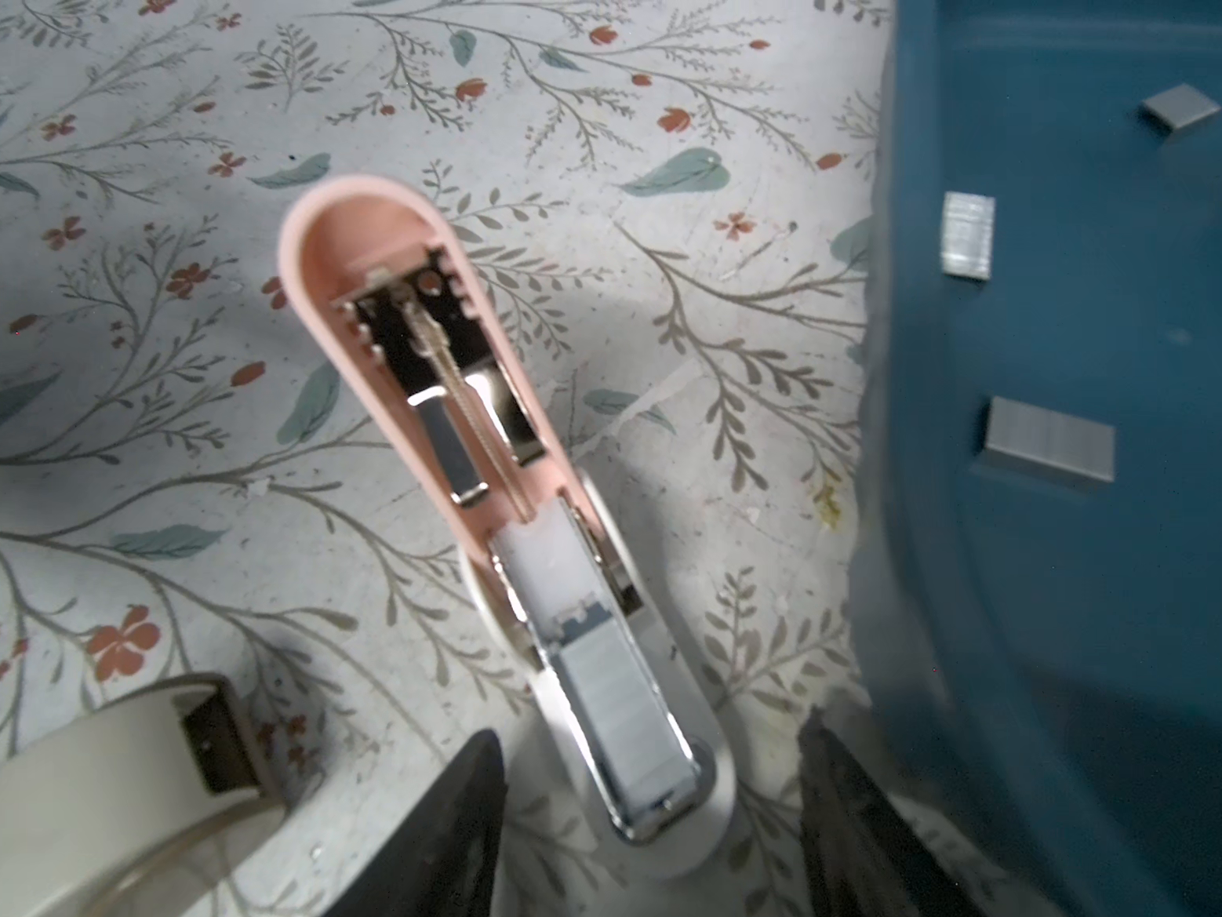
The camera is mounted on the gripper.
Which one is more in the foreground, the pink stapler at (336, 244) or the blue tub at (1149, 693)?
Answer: the pink stapler
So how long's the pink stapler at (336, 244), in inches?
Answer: 4.3 in
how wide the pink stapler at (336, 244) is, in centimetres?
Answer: 2.6 cm
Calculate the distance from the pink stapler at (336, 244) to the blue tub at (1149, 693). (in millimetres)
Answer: 148 mm
